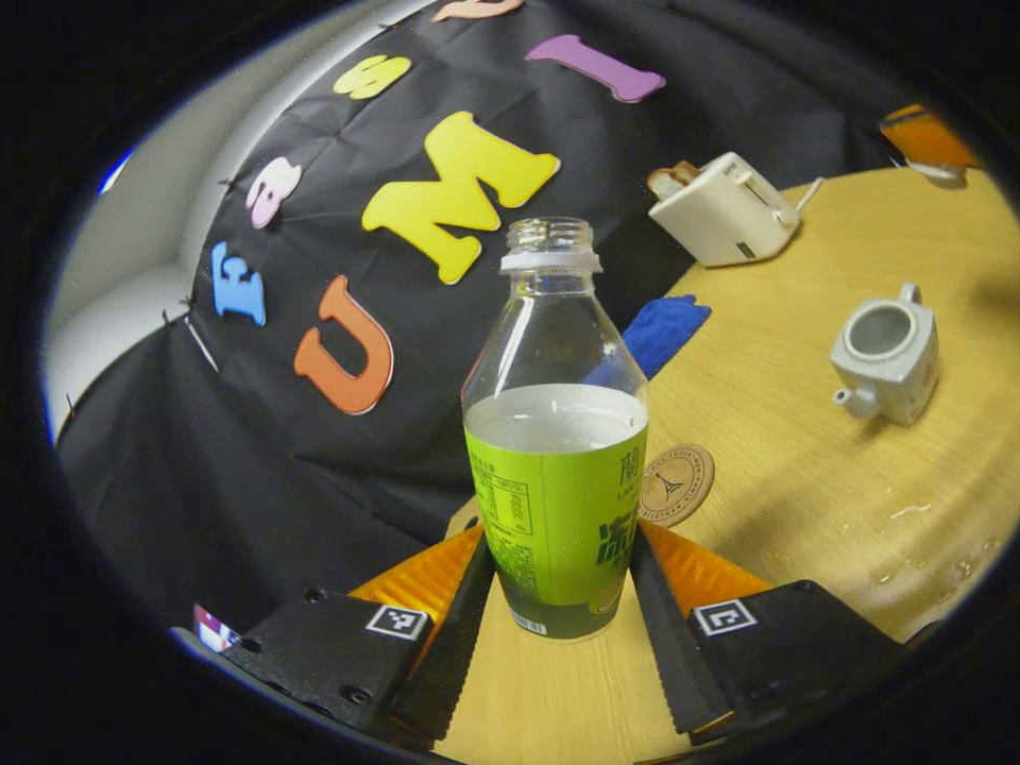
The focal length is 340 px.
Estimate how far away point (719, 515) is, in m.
0.221
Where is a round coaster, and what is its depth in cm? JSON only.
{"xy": [677, 481], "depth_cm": 28.4}
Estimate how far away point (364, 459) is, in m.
0.709
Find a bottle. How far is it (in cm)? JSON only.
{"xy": [554, 389], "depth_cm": 8.6}
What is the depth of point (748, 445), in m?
0.248
